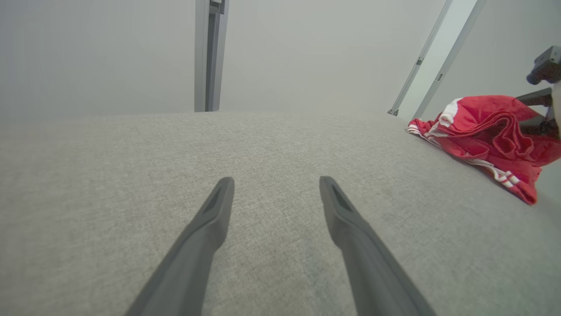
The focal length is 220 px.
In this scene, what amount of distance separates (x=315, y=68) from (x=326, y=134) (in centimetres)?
47.9

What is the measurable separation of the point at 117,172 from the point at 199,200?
63 millimetres

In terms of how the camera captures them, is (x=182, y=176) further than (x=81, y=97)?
No

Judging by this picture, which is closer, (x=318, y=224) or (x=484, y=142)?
(x=318, y=224)

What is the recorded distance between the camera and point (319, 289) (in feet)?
0.356

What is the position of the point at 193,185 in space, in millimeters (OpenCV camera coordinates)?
(-59, 22, 149)

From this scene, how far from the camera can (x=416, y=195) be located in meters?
0.198

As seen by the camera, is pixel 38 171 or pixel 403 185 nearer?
pixel 38 171

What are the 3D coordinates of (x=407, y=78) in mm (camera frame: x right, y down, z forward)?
(618, -364, 1036)

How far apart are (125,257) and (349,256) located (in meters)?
0.102

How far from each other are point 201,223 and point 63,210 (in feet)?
0.331

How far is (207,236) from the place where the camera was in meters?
0.073

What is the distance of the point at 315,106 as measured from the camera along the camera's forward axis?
784 millimetres

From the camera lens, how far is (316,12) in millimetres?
579

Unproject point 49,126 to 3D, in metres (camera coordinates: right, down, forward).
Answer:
(-0.207, -0.025, 0.187)

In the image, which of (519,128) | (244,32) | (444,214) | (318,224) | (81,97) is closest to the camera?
(318,224)

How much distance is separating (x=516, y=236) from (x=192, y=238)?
0.274 metres

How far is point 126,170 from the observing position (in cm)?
15.1

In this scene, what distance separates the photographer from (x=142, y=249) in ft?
0.347

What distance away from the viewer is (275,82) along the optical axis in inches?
25.00

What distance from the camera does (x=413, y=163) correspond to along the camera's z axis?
0.258m

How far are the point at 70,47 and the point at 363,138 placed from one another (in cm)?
49.6

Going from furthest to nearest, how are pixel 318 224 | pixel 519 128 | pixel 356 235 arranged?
pixel 519 128 → pixel 318 224 → pixel 356 235
